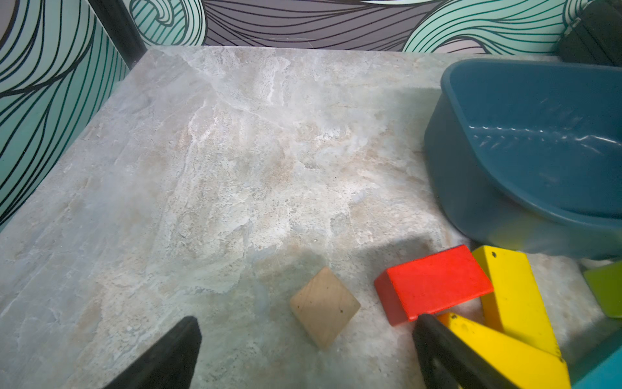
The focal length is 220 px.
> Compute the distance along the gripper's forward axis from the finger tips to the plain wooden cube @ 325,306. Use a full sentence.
Ignoring sideways offset, the plain wooden cube @ 325,306 is ahead of the fingertips along the gripper's pointing direction by 1.7 cm.
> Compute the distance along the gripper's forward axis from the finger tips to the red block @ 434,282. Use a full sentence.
Ignoring sideways offset, the red block @ 434,282 is ahead of the fingertips along the gripper's pointing direction by 2.8 cm.
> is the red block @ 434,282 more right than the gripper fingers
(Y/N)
Y
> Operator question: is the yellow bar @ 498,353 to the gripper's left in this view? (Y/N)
N
